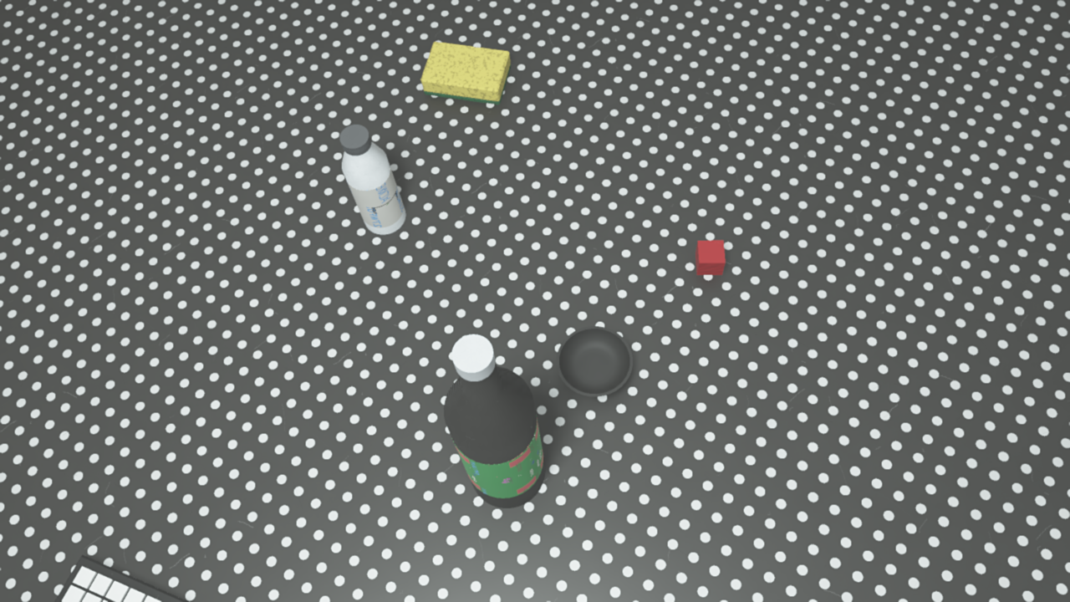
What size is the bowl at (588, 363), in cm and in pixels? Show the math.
True size ~ 7.9 cm
Edge pixels: (561, 378), (628, 344)
Apparent size = sqrt((628 - 561)**2 + (378 - 344)**2) = 75 px
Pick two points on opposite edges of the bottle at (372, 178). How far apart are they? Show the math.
True size ~ 4.8 cm
Edge pixels: (349, 187), (391, 171)
Apparent size = sqrt((391 - 349)**2 + (187 - 171)**2) = 45 px
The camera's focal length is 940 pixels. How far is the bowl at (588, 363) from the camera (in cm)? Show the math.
Depth = focal length * true size / apparent size = 940 * 7.9 / 75 = 99.0 cm
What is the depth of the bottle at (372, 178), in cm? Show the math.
Depth = focal length * true size / apparent size = 940 * 4.8 / 45 = 100.3 cm
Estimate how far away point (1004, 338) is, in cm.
97.8
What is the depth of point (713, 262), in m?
1.01
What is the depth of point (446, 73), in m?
1.14
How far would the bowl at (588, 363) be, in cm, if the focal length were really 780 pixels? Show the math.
Depth = focal length * true size / apparent size = 780 * 7.9 / 75 = 82.2 cm
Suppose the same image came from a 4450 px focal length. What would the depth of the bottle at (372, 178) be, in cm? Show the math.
Depth = focal length * true size / apparent size = 4450 * 4.8 / 45 = 474.7 cm
